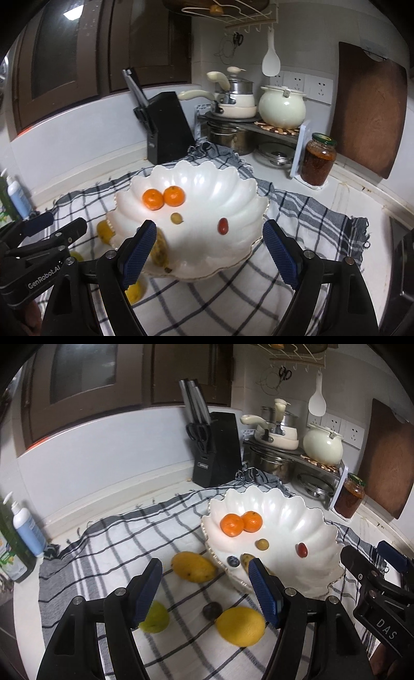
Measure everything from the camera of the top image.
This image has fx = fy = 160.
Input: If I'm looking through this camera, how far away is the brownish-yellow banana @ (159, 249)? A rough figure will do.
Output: 8in
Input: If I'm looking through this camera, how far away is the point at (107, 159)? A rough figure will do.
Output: 18in
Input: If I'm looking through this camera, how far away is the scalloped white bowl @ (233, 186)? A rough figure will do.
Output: 14in
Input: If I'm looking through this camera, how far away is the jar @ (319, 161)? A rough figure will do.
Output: 14in
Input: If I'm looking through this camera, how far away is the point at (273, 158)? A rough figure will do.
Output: 18in
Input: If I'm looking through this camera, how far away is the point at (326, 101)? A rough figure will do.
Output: 15in
